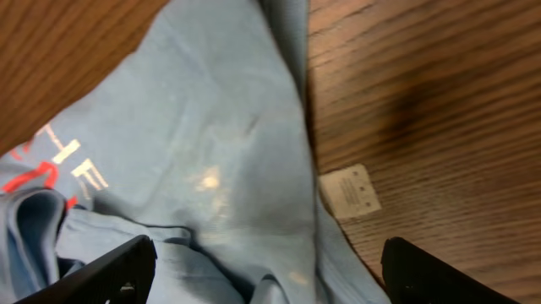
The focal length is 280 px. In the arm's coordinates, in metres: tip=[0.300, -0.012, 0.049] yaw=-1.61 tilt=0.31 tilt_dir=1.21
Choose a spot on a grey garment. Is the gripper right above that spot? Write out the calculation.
Grey garment: at (187, 156)
Where the gripper would land: (297, 186)
Gap right in the image: about -0.065 m
Gap up in the image: about 0.008 m
Image right, in the arm's axes = (cos(yaw), sin(yaw)) = (cos(-1.61), sin(-1.61)) = (-0.039, -0.999)
Image up, in the arm's axes = (-sin(yaw), cos(yaw)) = (0.999, -0.039)
Move = gap right * image right + gap up * image up = -0.065 * (-0.039, -0.999) + 0.008 * (0.999, -0.039) = (0.011, 0.065) m
Goal = tip + move = (0.300, -0.012) + (0.011, 0.065) = (0.311, 0.053) m
Distance to move = sqrt(0.011^2 + 0.065^2) = 0.066 m
Lined up (within 0.02 m)? 0.066 >= 0.02, so no
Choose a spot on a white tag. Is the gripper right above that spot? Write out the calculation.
White tag: at (350, 194)
Where the gripper would land: (297, 186)
Gap right in the image: about 0.027 m
Gap up in the image: about -0.004 m
Image right, in the arm's axes = (cos(yaw), sin(yaw)) = (cos(-1.61), sin(-1.61)) = (-0.039, -0.999)
Image up, in the arm's axes = (-sin(yaw), cos(yaw)) = (0.999, -0.039)
Move = gap right * image right + gap up * image up = 0.027 * (-0.039, -0.999) + (-0.004) * (0.999, -0.039) = (-0.005, -0.027) m
Goal = tip + move = (0.300, -0.012) + (-0.005, -0.027) = (0.295, -0.039) m
Distance to move = sqrt((-0.005)^2 + (-0.027)^2) = 0.027 m
Lined up (within 0.02 m)? 0.027 >= 0.02, so no
